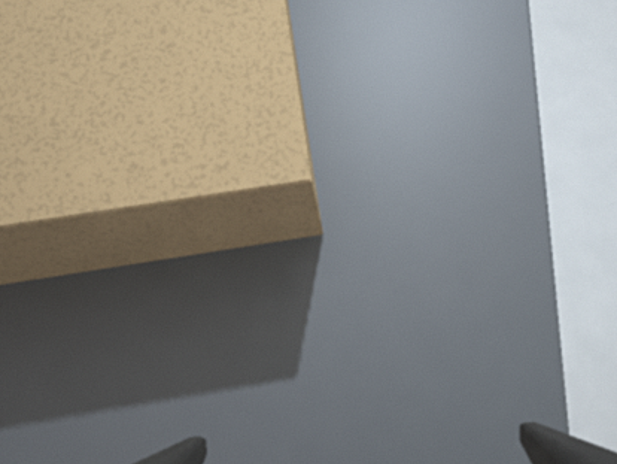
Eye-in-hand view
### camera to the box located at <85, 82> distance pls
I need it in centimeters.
18.2 centimeters

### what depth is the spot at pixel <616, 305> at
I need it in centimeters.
78.6 centimeters

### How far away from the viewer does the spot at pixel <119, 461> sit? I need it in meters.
0.189 meters

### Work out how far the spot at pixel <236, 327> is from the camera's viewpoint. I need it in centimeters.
20.1 centimeters

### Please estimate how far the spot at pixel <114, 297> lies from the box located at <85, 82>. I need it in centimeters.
8.6 centimeters

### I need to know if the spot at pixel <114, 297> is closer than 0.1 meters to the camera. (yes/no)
no

